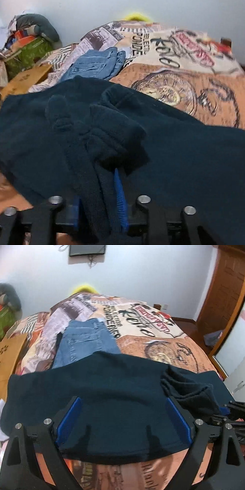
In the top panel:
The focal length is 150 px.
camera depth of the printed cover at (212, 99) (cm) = 26.1
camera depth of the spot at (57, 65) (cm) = 83.7
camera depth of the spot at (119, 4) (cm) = 110.9
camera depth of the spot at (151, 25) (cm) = 60.8
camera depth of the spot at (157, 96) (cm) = 28.0
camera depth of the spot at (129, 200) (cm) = 7.7
